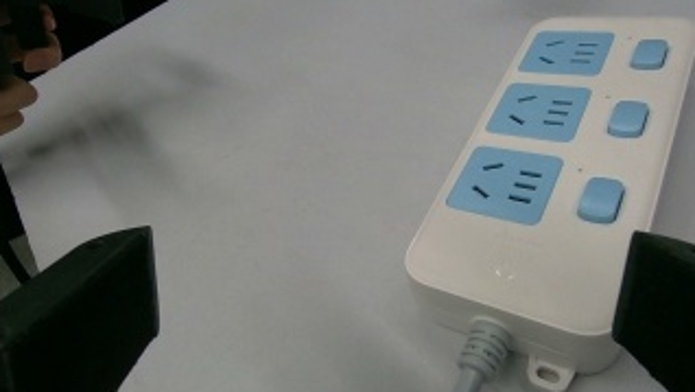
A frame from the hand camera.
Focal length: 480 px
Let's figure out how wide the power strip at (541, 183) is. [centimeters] 6.8 cm
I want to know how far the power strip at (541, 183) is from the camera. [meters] 0.169 m
